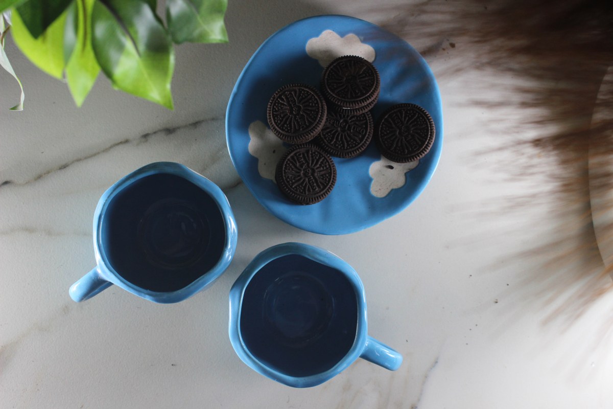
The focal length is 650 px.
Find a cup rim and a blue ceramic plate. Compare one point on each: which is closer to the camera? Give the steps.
Cup rim: pixel (316, 258), depth ≈ 43.5 cm
Blue ceramic plate: pixel (308, 70), depth ≈ 48.3 cm
Compare the depths: 43.5 < 48.3
Closer: cup rim
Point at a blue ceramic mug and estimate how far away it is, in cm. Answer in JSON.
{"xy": [301, 316], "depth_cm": 50.3}
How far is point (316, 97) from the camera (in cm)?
46.5
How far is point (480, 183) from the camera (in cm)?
51.2
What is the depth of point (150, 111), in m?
0.499
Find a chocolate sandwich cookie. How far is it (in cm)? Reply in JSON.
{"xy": [404, 133], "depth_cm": 46.9}
